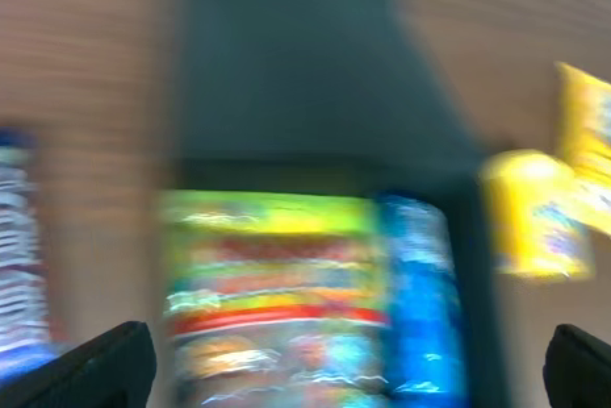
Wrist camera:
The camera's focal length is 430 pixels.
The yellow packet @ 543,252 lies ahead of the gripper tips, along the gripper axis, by 19.0 cm.
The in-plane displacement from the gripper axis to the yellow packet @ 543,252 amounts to 14.4 cm to the right and 10.1 cm down.
